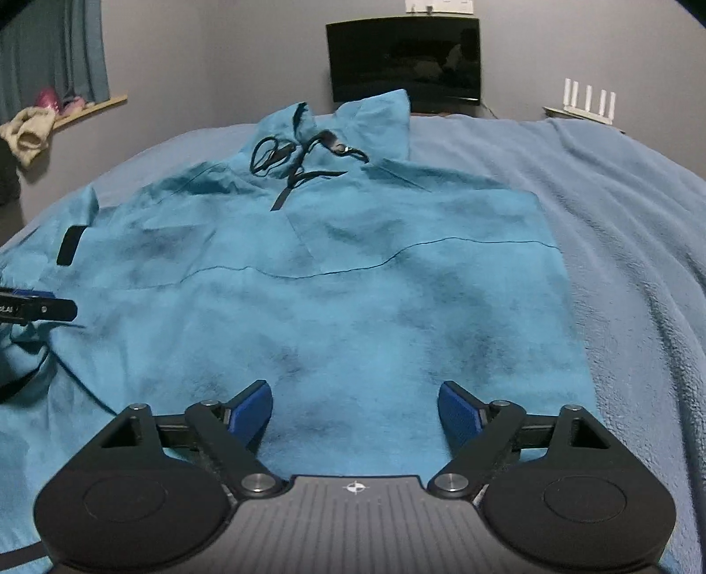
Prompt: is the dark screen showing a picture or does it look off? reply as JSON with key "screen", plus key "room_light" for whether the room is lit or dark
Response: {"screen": "looks off", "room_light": "lit"}

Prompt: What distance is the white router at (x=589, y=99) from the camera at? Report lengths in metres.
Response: approx. 1.243 m

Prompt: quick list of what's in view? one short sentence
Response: There's a teal cloth item with black cords on a blue-grey bedspread, a dark screen, a white device with upright prongs, a curtain, a ledge with things on it, and black gripper parts.

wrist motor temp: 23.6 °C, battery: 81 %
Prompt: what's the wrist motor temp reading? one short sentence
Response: The wrist motor temp reads 23.6 °C.

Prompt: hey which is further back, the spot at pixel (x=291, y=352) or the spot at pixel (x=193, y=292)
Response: the spot at pixel (x=193, y=292)

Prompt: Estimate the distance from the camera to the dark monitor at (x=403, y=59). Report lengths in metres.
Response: approx. 1.421 m

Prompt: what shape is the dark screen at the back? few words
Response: roughly rectangular

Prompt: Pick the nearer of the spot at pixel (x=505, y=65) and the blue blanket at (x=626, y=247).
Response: the blue blanket at (x=626, y=247)

